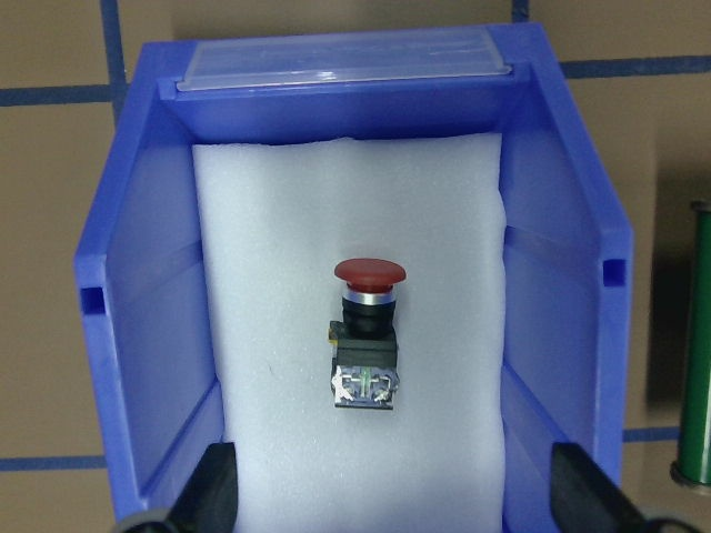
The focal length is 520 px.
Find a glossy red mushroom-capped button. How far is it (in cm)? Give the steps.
Pixel: (373, 277)
Edge pixels: (337, 275), (406, 275)
Apparent span = 406 - 337 = 69 px
Real span: about 3.6 cm
Distance = focal length * real span / apparent span = 520 * 3.6 / 69 = 27.1 cm
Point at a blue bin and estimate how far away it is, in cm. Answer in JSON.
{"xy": [369, 86], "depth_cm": 24.2}
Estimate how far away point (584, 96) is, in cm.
30.9
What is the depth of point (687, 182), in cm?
31.9
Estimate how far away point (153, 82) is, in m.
0.240
